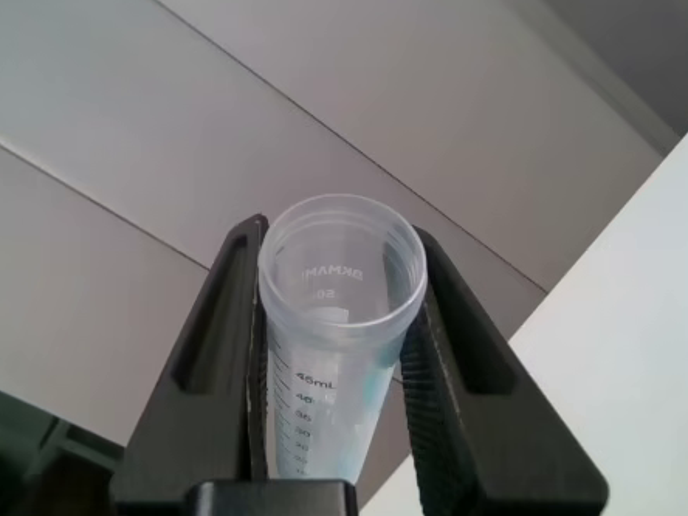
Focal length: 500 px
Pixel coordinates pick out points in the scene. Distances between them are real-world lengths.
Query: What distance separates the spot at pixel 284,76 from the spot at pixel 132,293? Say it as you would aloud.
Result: fifty-two centimetres
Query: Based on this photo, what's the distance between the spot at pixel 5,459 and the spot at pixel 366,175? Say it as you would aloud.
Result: three hundred fifteen centimetres
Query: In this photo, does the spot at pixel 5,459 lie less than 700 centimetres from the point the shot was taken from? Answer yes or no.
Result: yes
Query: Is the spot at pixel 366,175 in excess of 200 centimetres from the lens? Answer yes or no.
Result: no
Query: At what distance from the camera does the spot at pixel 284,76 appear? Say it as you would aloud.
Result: ninety-four centimetres
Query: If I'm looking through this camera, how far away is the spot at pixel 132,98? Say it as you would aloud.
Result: ninety-one centimetres
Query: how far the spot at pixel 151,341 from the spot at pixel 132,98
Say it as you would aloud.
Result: forty-eight centimetres
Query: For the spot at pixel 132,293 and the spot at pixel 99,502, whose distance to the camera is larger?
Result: the spot at pixel 99,502
